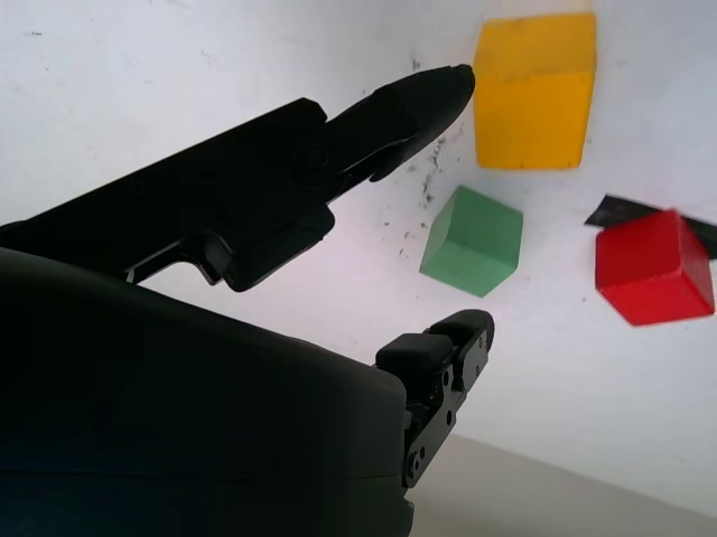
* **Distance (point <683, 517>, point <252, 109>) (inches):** 37.0
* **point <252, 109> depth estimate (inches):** 11.3
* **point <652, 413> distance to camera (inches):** 19.2
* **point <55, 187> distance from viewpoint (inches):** 17.8
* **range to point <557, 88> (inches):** 6.5
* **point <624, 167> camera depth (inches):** 9.7
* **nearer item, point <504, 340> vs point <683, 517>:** point <504, 340>
